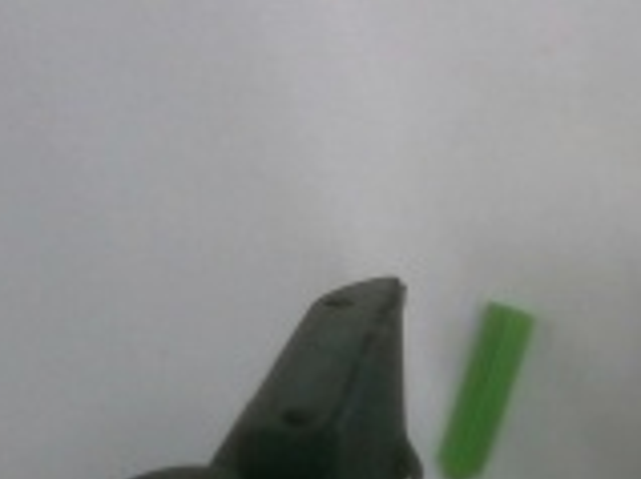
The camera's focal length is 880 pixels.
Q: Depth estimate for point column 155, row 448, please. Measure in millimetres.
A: 134 millimetres.
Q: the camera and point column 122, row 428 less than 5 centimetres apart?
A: No.
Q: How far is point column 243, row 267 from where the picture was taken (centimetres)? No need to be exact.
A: 13 centimetres.
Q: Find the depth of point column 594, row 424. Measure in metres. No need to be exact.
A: 0.12 metres.
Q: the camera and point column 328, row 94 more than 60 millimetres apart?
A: Yes.
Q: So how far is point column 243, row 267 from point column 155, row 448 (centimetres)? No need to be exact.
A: 3 centimetres.
